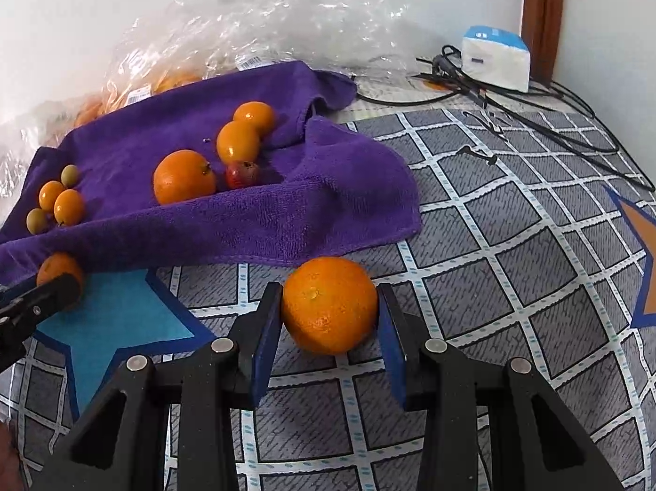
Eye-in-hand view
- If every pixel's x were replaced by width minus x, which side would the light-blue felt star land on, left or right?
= right
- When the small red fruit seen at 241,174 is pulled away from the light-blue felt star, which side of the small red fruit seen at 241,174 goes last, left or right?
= left
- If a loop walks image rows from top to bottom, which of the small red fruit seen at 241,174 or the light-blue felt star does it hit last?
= the light-blue felt star
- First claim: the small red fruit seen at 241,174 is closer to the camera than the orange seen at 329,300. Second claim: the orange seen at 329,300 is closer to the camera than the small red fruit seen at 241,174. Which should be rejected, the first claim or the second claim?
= the first claim
